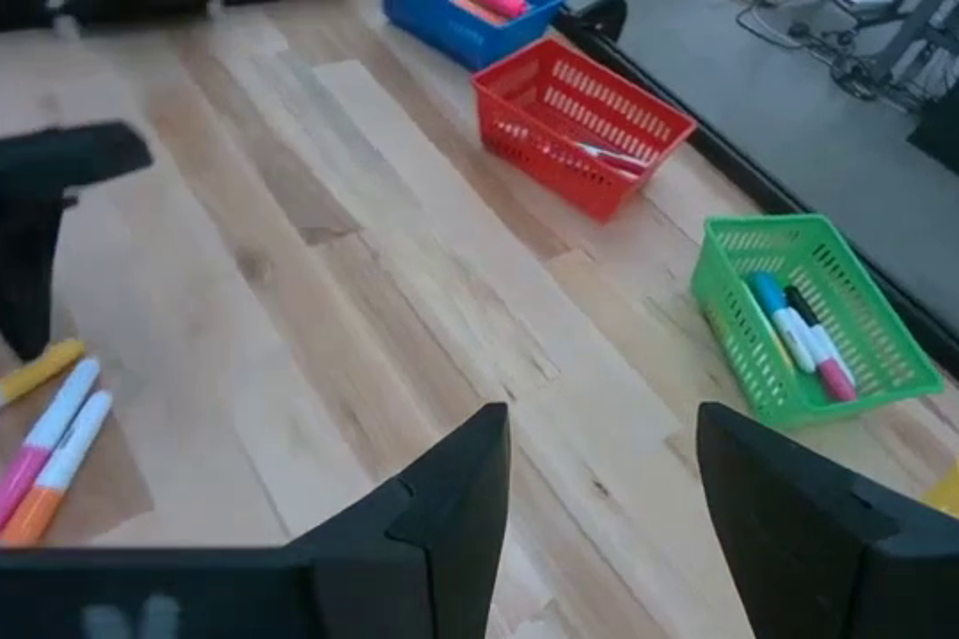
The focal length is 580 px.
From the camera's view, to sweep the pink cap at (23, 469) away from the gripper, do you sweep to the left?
Yes
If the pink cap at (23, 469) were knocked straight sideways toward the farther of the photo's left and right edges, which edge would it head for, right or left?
Right
